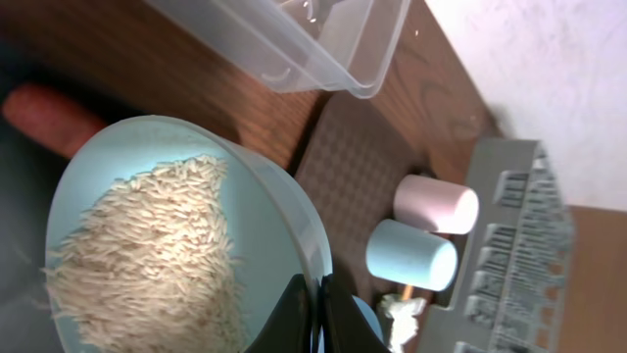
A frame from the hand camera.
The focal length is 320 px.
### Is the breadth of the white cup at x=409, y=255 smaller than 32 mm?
No

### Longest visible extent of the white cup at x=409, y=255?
102 mm

